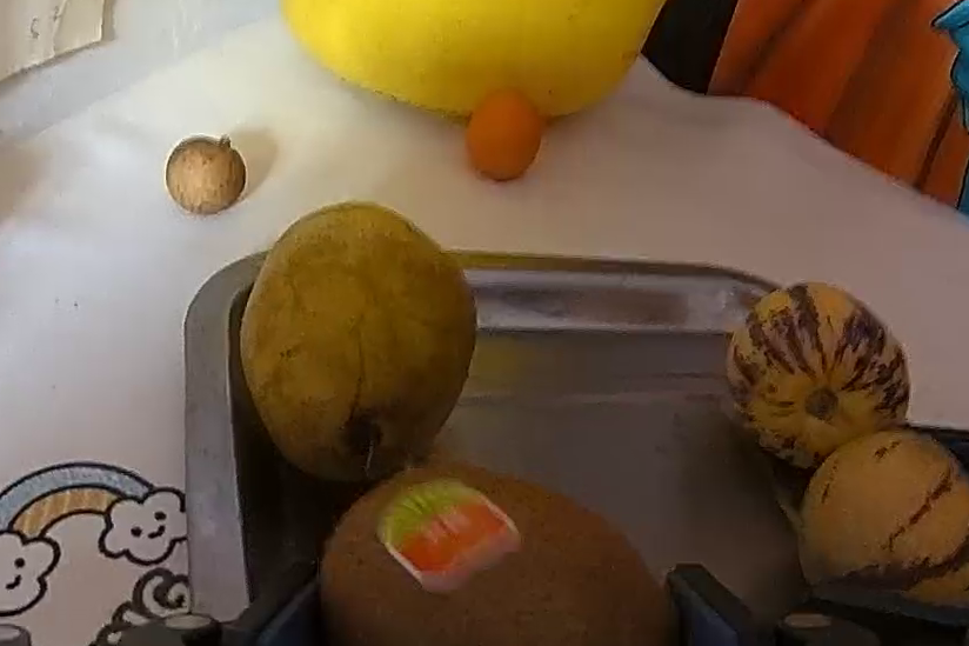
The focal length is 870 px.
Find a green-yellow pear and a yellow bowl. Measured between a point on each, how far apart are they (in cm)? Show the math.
Green-yellow pear: at (358, 339), depth ≈ 17.3 cm
Yellow bowl: at (466, 7), depth ≈ 30.6 cm
Offset in the image plane ≈ 13.0 cm
Depth offset = 30.6 - 17.3 = 13.3 cm
Total distance = sqrt(offset in the image plane^2 + depth offset^2) = sqrt(13.0^2 + 13.3^2) = 18.6 cm
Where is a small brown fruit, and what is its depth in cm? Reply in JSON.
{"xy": [207, 173], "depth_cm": 26.5}
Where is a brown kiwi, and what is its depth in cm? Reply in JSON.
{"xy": [500, 632], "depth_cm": 11.8}
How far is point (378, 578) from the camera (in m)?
0.126
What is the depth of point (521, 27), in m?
0.315
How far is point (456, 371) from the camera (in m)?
0.189
